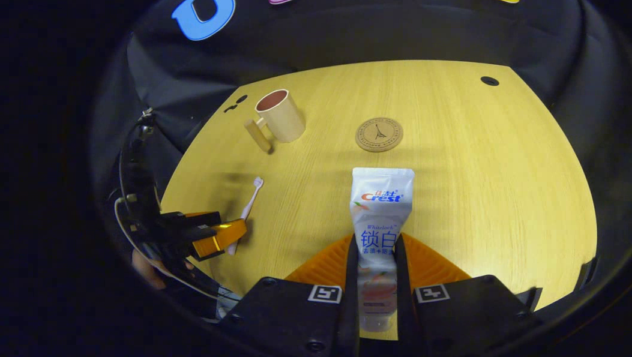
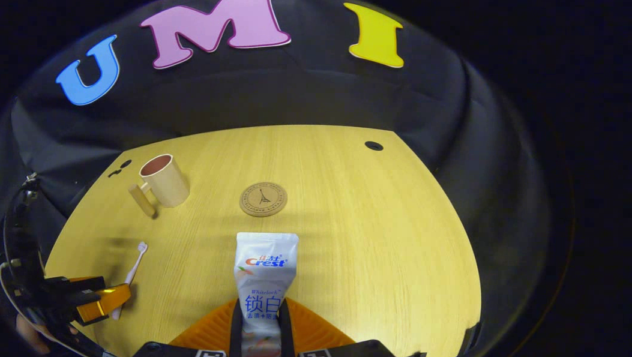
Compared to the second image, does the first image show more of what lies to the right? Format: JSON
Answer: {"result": "no"}
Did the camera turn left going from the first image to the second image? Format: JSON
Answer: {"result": "no"}
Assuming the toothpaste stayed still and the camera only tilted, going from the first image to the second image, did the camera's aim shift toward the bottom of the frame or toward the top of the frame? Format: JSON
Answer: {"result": "toward the top of the frame"}
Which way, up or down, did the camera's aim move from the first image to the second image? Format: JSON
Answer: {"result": "up"}
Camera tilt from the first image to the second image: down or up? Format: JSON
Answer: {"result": "up"}
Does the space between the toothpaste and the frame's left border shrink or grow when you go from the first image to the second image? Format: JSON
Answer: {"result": "shrink"}
